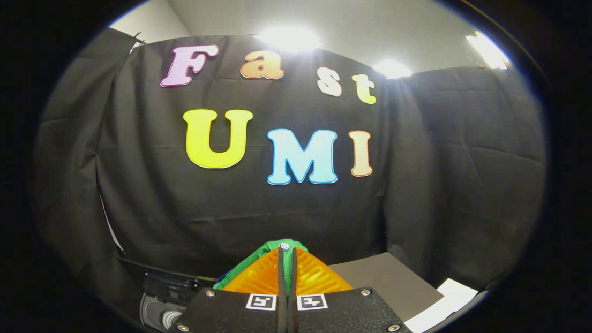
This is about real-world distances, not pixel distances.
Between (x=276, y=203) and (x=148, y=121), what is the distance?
768mm

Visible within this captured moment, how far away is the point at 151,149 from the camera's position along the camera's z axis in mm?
574

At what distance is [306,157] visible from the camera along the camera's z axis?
87.0cm

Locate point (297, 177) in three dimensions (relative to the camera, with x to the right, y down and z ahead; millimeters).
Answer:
(5, 61, 859)

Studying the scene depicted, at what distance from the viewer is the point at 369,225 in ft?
3.367

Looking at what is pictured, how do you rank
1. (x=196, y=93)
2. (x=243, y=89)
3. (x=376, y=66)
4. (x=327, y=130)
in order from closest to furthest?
(x=196, y=93), (x=243, y=89), (x=327, y=130), (x=376, y=66)

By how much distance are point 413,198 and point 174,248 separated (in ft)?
4.429

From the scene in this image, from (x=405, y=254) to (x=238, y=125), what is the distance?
1289 millimetres

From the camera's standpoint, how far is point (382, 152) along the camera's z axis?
40.54 inches

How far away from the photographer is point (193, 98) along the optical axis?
0.660 m

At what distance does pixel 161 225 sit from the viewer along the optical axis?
593 mm

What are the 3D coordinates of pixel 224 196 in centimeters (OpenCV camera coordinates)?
(-32.6, 15.3, 74.6)

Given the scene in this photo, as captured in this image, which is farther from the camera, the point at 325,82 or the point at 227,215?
the point at 325,82

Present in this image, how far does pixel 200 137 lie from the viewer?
0.699m

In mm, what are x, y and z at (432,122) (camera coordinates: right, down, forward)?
(841, -327, 810)

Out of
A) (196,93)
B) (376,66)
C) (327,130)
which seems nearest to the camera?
(196,93)

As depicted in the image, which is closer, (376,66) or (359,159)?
(359,159)

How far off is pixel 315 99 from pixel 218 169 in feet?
2.116

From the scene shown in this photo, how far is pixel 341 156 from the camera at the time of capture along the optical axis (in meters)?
0.927

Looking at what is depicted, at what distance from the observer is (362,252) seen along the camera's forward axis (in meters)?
1.041

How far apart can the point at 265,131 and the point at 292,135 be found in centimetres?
13.2

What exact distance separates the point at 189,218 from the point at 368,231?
1065mm

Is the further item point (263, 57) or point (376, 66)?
point (376, 66)
